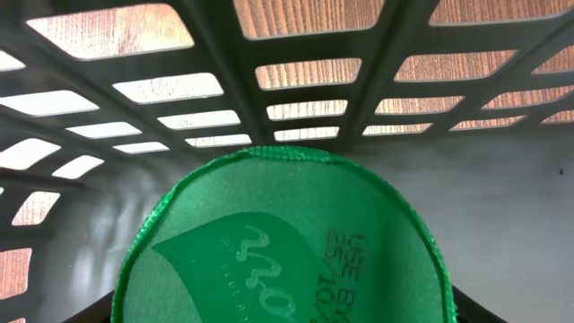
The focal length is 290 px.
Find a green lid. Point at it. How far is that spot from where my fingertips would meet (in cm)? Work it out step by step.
Where the fingertips would meet: at (284, 265), depth ≈ 9.5 cm
Green lid: at (287, 223), depth ≈ 5.6 cm
Forward = object depth − fingertip depth = 5.6 − 9.5 = -3.9 cm
Right of the fingertips ≈ 0.1 cm
Down from the fingertips ≈ -2.2 cm
Distance = √(forward² + right² + down²) = √((-3.9)² + 0.1² + (-2.2)²) = 4.5 cm
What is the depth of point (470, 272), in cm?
13.2
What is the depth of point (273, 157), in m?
0.06
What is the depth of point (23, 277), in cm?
12.2
